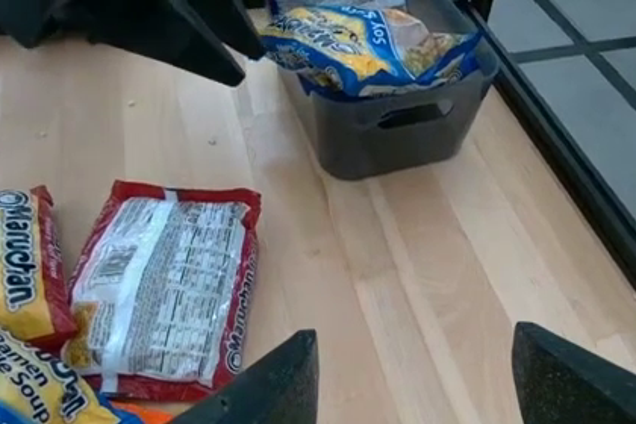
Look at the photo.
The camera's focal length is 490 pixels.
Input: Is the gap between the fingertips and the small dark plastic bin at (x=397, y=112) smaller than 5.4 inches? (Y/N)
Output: N.
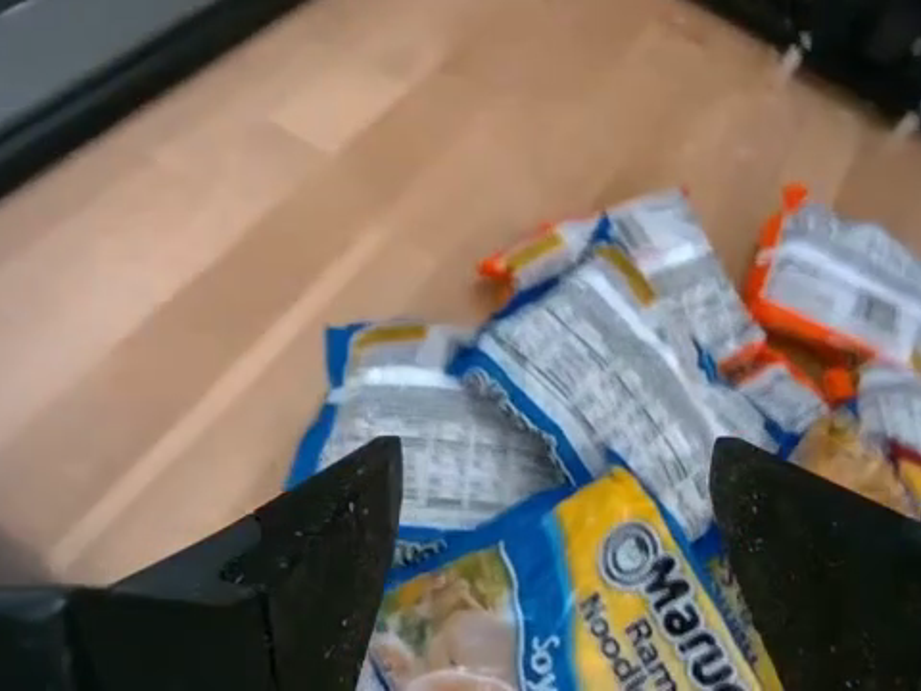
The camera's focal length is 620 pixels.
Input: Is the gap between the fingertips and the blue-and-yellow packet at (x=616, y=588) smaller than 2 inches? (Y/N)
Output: N.
